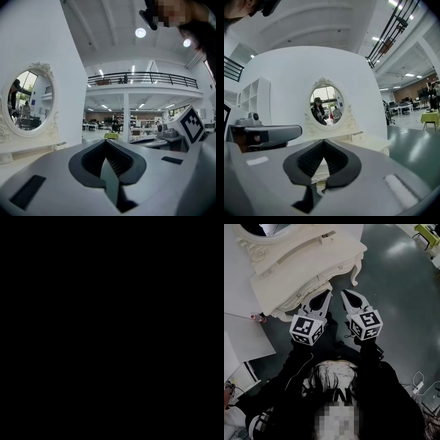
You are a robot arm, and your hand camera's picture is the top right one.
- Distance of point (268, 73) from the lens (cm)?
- Close to 85.4 cm.
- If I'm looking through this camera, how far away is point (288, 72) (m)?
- 0.872 m.
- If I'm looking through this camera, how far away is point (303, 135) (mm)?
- Depth: 755 mm.
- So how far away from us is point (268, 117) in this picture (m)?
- The depth is 0.736 m.
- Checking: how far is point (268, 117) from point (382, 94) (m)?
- Approximately 4.623 m.
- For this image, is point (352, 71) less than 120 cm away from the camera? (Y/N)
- Y
